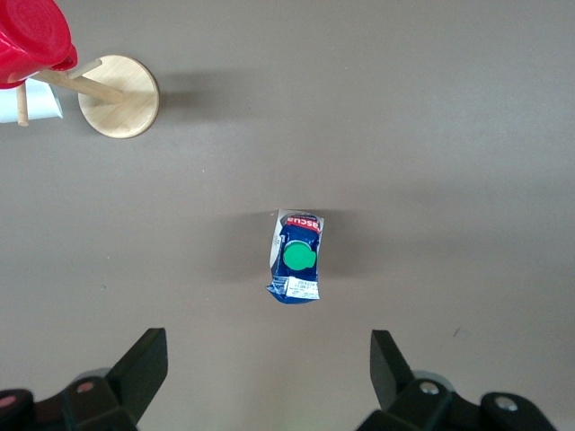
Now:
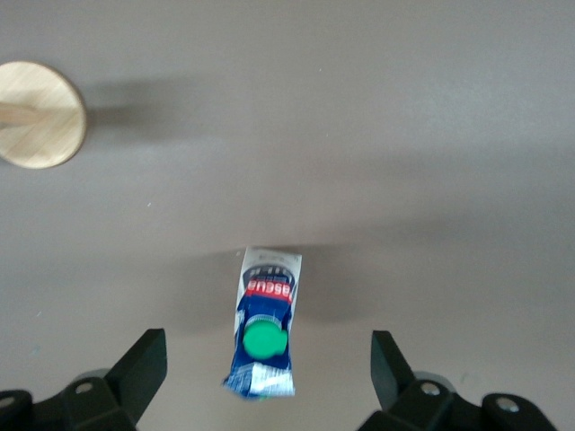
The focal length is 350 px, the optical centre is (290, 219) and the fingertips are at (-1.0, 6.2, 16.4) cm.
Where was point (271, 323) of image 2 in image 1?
[304, 244]
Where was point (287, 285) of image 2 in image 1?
[315, 222]
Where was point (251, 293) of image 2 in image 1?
[290, 223]
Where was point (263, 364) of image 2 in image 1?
[296, 277]
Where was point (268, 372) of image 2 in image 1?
[299, 283]
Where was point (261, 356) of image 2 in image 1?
[296, 269]
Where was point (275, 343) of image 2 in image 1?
[307, 258]
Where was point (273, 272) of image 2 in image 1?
[305, 214]
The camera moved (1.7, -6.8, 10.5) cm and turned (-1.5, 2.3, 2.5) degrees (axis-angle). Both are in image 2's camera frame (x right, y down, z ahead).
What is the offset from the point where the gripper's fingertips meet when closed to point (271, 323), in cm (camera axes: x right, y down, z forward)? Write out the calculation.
In image 1: (304, 244)
Lens distortion: small
Without the rotation = (304, 244) rotated by (1.5, -2.3, -2.5) degrees = (291, 234)
Parallax in y = 234 − 323 = -89 px
Pixels from centre = 234 − 219 = 15 px
Depth = (focal length × move down − pixels from centre × move ahead) ÷ parallax = (350 × (-6.8) − 15 × 10.5) ÷ (-89) = (-2380 − 157.5) ÷ (-89) = -2537.5 ÷ (-89) = 28.5 cm
Right of the camera = (x − centre x) × depth ÷ focal length = (271 − 290) × 28.5 ÷ 350 = -1.5 cm
Down from the camera = (y − centre y) × depth ÷ focal length = (323 − 219) × 28.5 ÷ 350 = 8.5 cm
Offset = (right, down, depth) − fingertips = (-1.5, 8.5, 28.5) − (-1.0, 6.2, 16.4) = (-0.5, 2.3, 12.1) cm
Between the fingers? no
